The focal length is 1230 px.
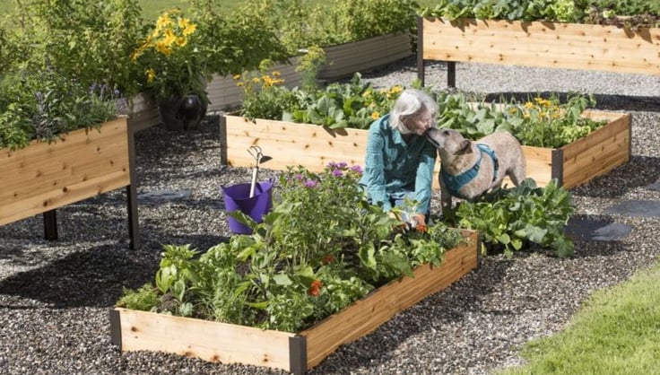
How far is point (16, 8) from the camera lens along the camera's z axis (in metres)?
10.8

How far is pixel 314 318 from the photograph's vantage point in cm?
544

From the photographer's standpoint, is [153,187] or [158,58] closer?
[153,187]

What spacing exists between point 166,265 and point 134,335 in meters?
0.35

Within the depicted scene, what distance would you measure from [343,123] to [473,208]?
1.98m

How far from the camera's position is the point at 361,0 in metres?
13.4

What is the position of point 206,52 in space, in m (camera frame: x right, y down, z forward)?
(-1.05, -1.15, 10.50)

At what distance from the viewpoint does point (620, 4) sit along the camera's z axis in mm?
11305

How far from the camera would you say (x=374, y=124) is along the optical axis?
664cm

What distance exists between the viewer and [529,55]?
11117 mm

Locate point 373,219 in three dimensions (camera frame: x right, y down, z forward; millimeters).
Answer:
(209, 153, 5895)

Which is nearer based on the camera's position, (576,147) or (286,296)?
(286,296)

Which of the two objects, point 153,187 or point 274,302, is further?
point 153,187

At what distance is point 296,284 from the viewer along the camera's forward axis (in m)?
5.33

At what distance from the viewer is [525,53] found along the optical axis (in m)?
11.1

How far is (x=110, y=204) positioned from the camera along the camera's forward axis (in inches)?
324

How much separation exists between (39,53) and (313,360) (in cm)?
454

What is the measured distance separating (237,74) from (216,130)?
0.57 m

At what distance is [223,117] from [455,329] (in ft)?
13.0

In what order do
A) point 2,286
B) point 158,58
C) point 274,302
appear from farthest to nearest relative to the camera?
point 158,58
point 2,286
point 274,302

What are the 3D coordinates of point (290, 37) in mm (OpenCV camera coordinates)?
(-411, -1547, 12648)

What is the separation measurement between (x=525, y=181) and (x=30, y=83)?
9.38 ft

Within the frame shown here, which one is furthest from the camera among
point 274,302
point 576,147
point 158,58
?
point 158,58
